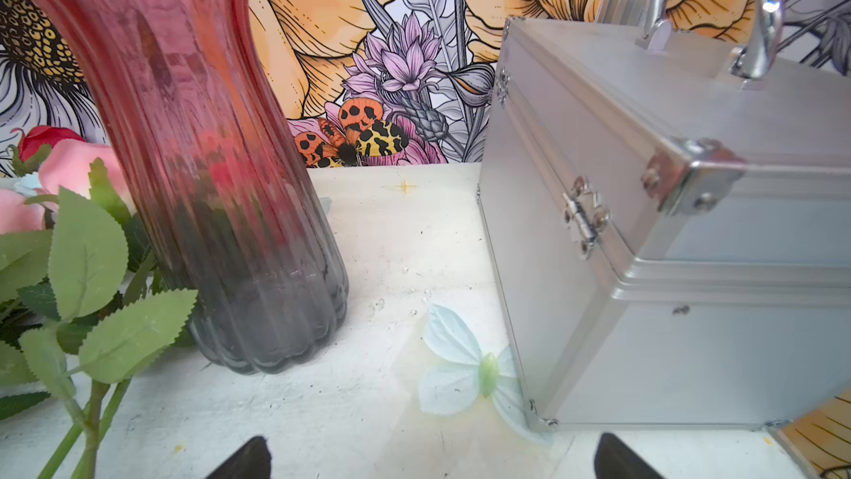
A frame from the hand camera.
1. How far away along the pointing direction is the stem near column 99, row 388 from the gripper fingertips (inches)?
2.4 inches
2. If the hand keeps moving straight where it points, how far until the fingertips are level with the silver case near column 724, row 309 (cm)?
4.2 centimetres
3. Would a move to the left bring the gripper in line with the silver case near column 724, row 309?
No
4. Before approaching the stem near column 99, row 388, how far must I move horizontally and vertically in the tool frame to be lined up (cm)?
17.6 centimetres to the left, then 4.3 centimetres down
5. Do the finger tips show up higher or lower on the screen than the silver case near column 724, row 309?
Lower
